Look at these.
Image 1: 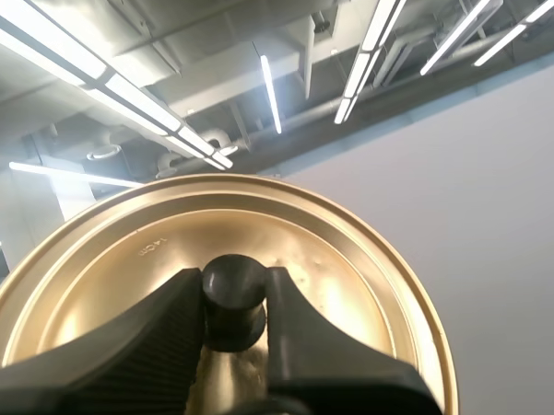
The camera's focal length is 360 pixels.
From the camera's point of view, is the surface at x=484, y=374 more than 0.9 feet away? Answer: yes
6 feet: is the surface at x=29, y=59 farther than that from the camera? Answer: no
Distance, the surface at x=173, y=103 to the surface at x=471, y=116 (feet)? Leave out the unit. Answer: 9.4
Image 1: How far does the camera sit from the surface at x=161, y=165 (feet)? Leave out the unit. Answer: 12.3
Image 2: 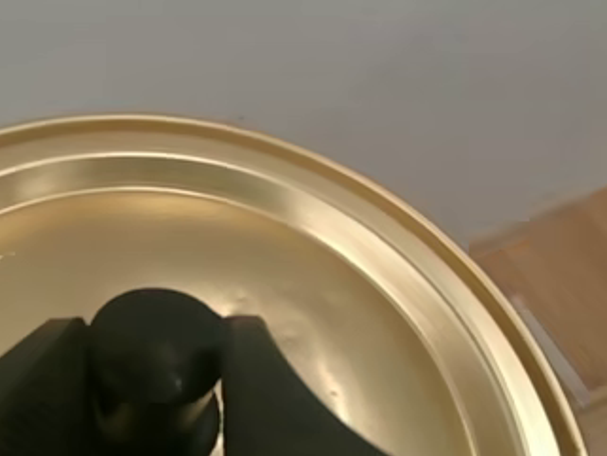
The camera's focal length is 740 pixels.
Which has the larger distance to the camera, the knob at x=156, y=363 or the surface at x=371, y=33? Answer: surface at x=371, y=33
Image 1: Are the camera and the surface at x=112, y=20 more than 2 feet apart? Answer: yes
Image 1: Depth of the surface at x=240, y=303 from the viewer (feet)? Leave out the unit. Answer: 0.4
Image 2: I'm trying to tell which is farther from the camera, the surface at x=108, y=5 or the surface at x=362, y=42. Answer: surface at x=362, y=42
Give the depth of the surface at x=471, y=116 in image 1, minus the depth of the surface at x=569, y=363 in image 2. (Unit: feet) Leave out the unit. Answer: -0.3
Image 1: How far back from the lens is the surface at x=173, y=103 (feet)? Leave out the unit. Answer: 9.8
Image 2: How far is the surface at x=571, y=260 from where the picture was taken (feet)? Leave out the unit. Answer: 2.0
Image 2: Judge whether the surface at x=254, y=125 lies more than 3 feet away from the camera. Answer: no
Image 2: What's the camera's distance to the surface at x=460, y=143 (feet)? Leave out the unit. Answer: 1.6
